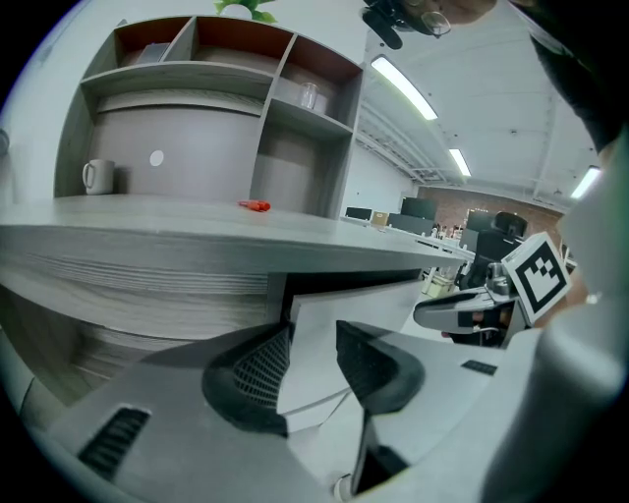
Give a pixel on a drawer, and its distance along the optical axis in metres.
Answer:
(334, 301), 0.105 metres

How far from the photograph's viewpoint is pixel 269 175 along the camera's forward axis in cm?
41.7

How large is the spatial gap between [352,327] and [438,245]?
7.333ft

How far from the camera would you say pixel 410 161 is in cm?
337.3

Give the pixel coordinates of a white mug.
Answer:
(92, 175)

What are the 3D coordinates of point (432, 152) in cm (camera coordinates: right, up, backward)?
(281.1, 235.4, -256.0)

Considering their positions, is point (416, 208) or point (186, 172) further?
point (416, 208)

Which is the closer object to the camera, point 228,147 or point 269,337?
point 269,337

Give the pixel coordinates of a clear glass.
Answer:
(309,95)

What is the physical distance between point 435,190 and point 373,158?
252.3cm

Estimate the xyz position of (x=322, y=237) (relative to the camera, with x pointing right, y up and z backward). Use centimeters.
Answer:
(0.4, 0.6, -6.4)

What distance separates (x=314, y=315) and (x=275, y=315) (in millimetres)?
29

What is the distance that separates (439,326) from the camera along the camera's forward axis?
133 millimetres

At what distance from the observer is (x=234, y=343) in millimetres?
62

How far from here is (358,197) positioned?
362.1 cm

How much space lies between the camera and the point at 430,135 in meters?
2.027

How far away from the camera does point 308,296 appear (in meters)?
0.102

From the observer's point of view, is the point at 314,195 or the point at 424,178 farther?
the point at 424,178

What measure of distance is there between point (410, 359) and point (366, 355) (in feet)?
0.080

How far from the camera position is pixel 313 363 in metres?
0.110
